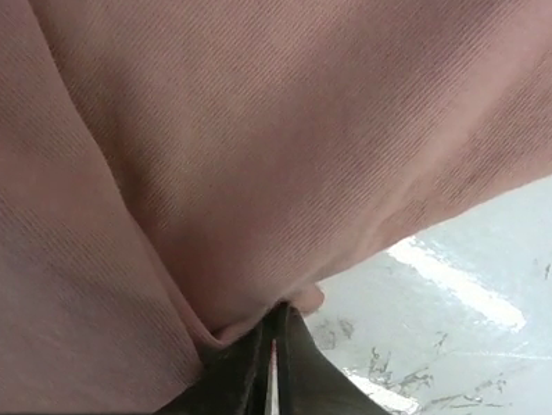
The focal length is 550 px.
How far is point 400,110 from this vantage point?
0.102 metres

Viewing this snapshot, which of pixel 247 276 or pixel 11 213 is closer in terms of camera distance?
pixel 11 213

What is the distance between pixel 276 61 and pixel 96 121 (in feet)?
0.120

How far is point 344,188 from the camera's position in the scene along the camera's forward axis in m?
0.106

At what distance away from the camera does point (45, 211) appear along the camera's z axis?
0.090 meters

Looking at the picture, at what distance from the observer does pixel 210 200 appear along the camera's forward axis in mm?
115

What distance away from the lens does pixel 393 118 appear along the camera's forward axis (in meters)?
0.103

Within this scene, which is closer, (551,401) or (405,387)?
(405,387)

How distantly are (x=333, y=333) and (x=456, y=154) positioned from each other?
0.220 feet

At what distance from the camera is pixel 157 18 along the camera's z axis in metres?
0.100

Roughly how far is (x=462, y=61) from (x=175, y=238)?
0.067 metres

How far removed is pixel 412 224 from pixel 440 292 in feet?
0.139

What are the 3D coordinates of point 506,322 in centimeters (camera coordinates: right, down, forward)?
(7.3, 3.6, 16.9)

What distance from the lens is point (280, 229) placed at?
0.110 meters

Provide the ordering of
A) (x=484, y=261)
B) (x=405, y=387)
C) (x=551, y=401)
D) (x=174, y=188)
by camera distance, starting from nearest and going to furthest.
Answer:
1. (x=174, y=188)
2. (x=484, y=261)
3. (x=405, y=387)
4. (x=551, y=401)

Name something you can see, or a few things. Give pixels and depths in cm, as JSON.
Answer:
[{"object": "pink cloth", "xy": [174, 125], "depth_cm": 10.8}]

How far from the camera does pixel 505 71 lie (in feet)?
0.352

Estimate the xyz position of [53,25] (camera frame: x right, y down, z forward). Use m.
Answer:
(-0.039, -0.032, 0.098)
